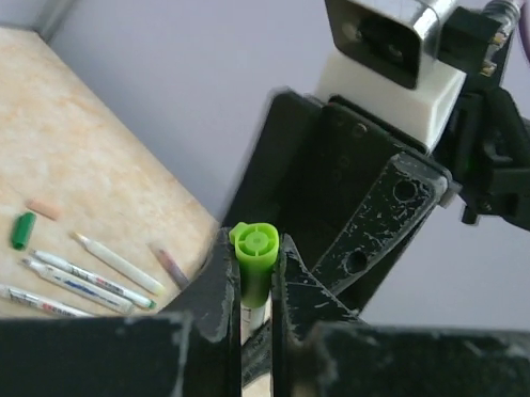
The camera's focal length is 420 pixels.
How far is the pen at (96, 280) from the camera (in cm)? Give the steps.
Actual size ≈ 13.1 cm
Opposite edges: (31, 250), (154, 307)
Apparent size = √((154 - 31)² + (307 - 250)²) = 136 px
Distance = focal length · actual size / apparent size = 420 · 13.1 / 136 = 40.5 cm
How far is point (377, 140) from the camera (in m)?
0.17
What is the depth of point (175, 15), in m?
0.68
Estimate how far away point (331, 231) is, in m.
0.18
